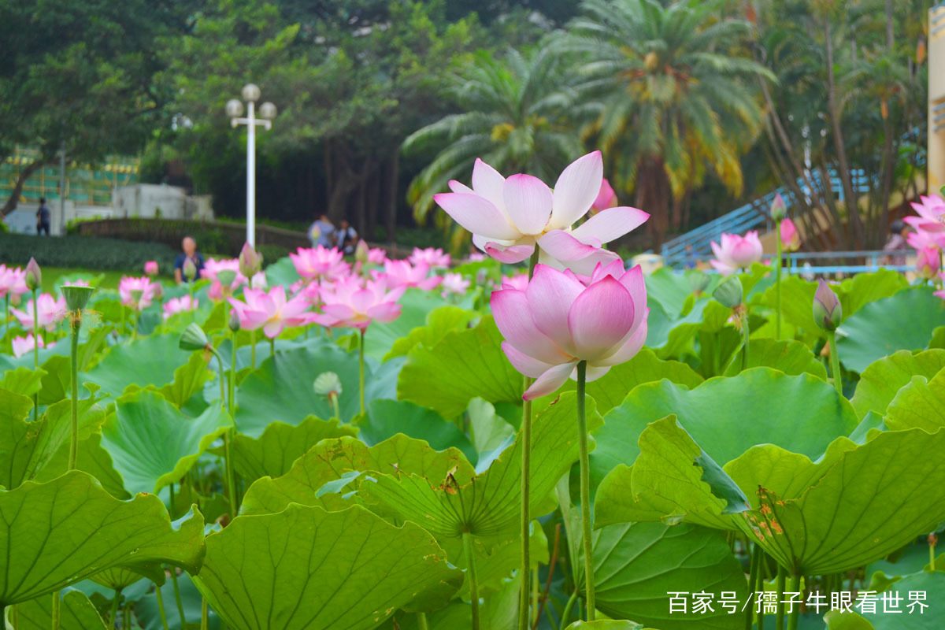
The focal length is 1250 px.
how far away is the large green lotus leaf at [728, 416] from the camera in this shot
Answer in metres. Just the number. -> 1.90
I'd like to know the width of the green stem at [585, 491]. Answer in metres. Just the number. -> 0.01
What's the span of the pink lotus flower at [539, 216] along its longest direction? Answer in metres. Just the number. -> 0.29
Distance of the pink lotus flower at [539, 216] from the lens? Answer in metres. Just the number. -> 1.71
